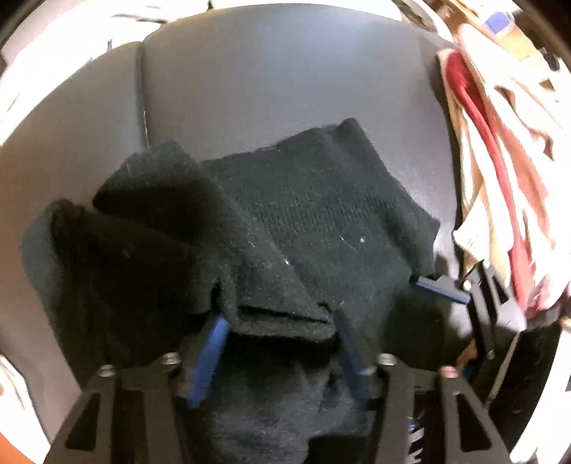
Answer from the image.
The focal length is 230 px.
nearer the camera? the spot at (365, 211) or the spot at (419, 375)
the spot at (419, 375)
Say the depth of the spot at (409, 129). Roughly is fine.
around 203 mm
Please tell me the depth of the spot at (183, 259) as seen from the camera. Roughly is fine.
around 108 mm
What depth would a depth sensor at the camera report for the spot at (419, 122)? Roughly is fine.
around 208 mm
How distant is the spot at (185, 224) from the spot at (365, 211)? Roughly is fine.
around 124 mm
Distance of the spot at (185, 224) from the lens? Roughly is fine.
around 121 mm
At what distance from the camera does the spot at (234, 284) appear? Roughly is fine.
around 112 mm
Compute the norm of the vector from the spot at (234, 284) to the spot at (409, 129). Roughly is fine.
around 232 mm
